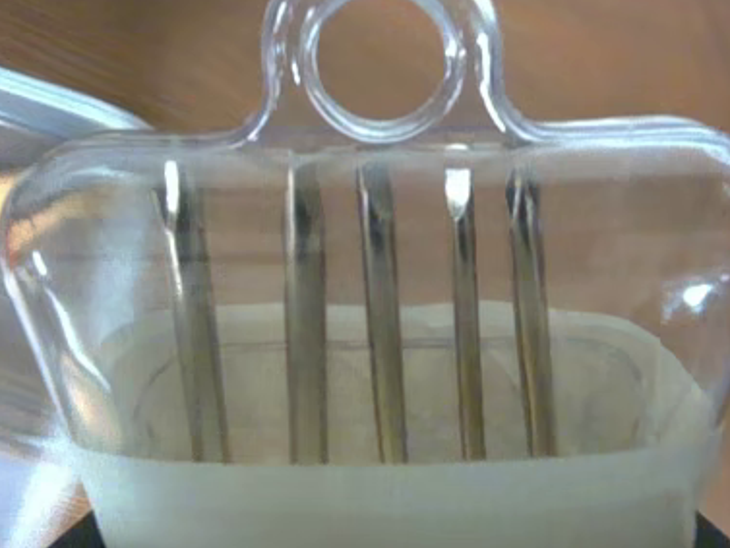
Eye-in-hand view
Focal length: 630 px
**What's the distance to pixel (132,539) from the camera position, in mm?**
About 66 millimeters from the camera.

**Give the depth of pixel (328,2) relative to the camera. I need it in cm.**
Close to 33.7 centimeters.

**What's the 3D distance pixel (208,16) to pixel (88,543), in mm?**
My estimate is 322 millimeters.

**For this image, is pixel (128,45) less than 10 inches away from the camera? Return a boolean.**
False

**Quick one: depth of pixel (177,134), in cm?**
I'd say 33.2 centimeters.

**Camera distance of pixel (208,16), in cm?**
Its depth is about 33.6 centimeters.

